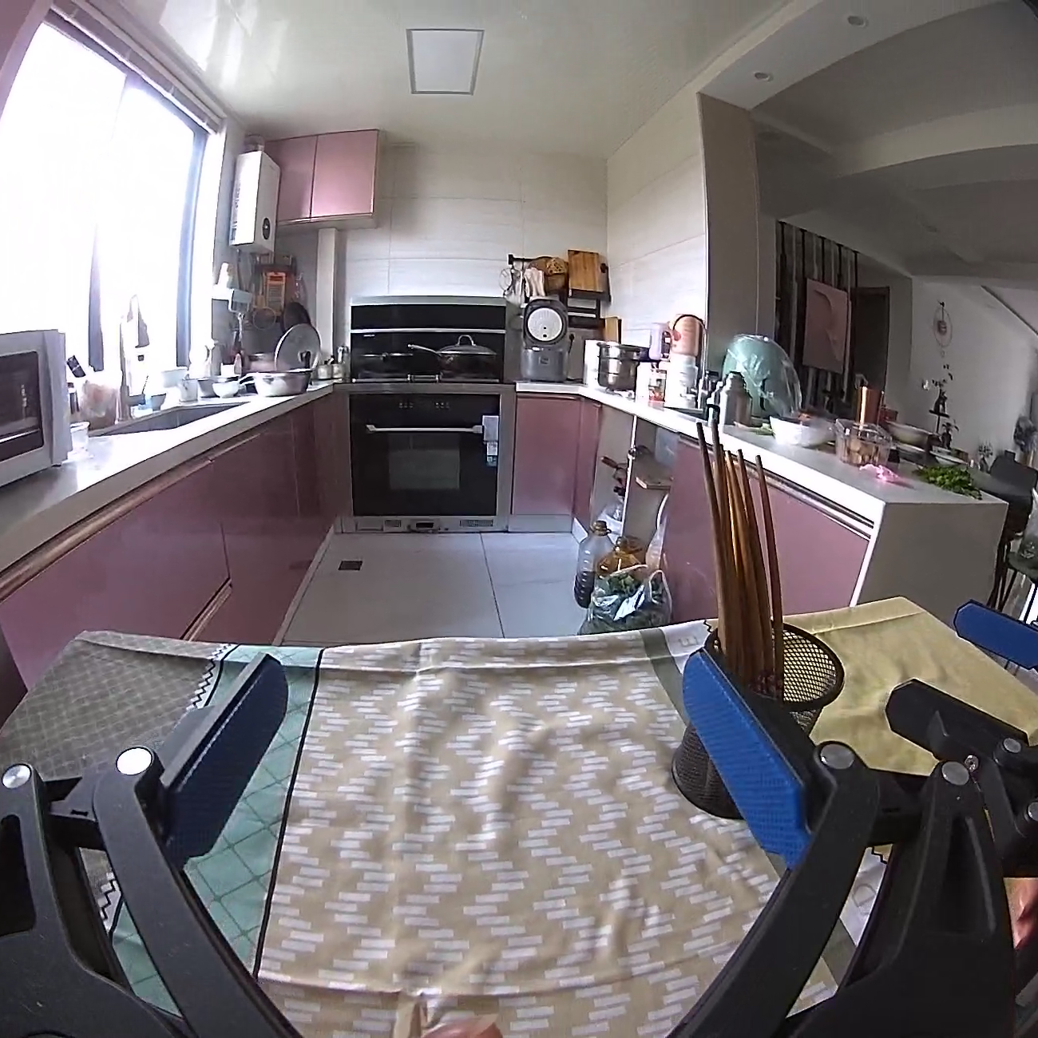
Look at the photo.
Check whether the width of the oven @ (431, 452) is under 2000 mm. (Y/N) Y
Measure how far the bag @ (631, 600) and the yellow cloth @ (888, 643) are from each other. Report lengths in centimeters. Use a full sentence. distance from the bag @ (631, 600) to the yellow cloth @ (888, 643) is roughly 104.9 cm
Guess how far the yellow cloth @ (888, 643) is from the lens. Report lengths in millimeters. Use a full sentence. The yellow cloth @ (888, 643) is at a depth of 378 mm.
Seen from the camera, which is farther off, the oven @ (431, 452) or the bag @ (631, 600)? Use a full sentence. Checking the oven @ (431, 452) against the bag @ (631, 600), the farther from the camera turns out to be the oven.
